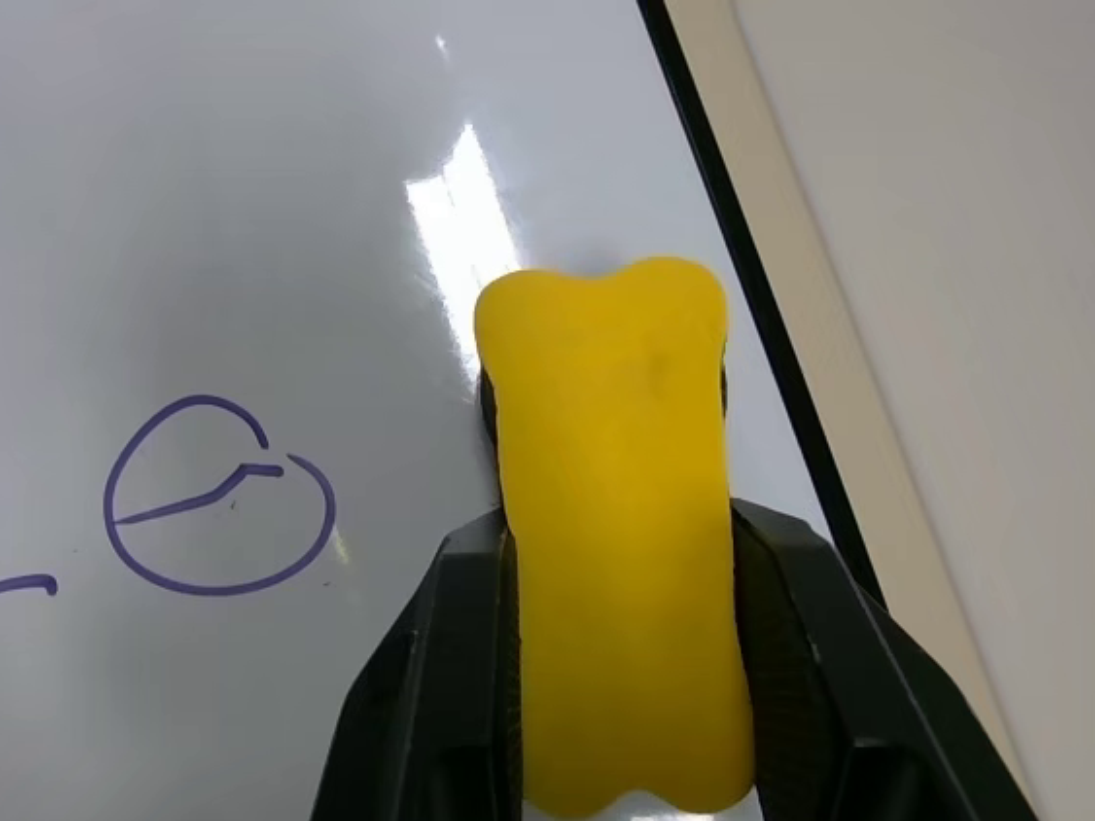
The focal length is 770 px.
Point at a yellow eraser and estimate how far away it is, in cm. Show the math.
Position in the image: (617, 526)
Edge pixels: (597, 277), (632, 791)
Span in pixels = sqrt((632 - 597)**2 + (791 - 277)**2) = 515 px
Actual span ~ 6.2 cm
Distance from the camera = focal length * actual span / span in pixels = 770 * 6.2 / 515 = 9.3 cm
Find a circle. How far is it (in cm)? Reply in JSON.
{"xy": [220, 495], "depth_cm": 11.9}
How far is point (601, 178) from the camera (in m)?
0.132
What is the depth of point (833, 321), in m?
0.133
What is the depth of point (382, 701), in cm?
6.7
